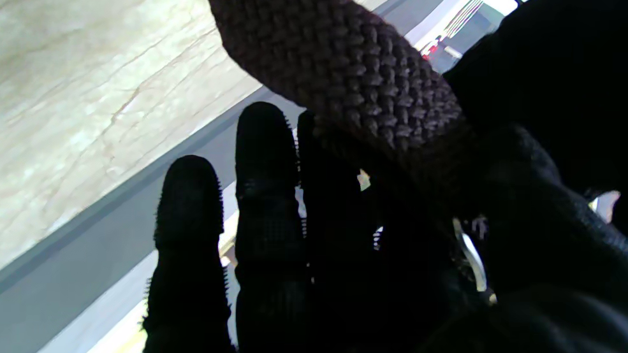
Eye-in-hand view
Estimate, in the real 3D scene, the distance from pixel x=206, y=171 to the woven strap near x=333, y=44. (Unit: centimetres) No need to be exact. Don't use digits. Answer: Five centimetres.
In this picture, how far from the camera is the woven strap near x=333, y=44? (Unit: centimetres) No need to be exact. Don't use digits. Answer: Eight centimetres.
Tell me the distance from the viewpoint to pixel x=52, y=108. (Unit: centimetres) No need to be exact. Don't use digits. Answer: Twenty-four centimetres.
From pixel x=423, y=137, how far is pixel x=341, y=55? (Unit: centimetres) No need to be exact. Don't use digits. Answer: Three centimetres.
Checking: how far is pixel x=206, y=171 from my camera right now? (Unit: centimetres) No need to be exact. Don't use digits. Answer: Eleven centimetres.
